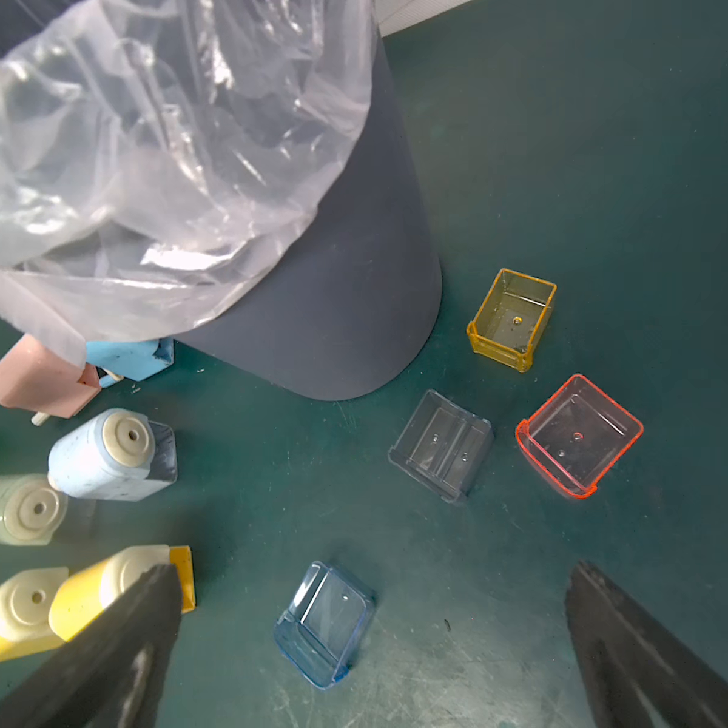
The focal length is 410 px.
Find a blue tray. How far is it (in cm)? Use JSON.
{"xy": [324, 620], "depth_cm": 30.3}
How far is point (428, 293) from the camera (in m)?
0.317
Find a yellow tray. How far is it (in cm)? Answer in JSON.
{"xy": [512, 318], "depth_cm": 32.0}
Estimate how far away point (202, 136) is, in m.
0.109
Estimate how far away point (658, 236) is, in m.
0.313
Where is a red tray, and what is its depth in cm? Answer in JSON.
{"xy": [579, 435], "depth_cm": 28.4}
